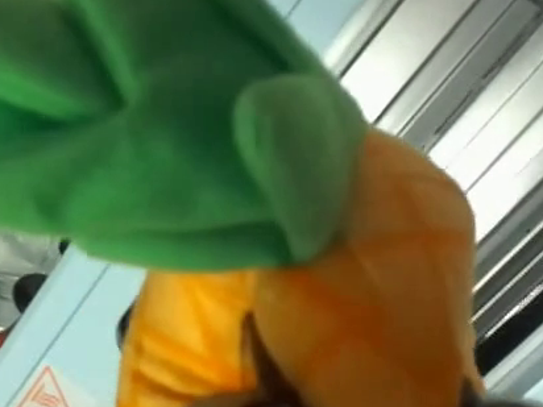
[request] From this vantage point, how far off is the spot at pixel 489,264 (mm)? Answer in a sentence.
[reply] The depth is 370 mm.
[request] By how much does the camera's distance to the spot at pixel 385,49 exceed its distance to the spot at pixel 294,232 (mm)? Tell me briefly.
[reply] 223 mm farther.
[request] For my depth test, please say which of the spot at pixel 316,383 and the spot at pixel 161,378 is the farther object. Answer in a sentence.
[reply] The farther one is the spot at pixel 161,378.
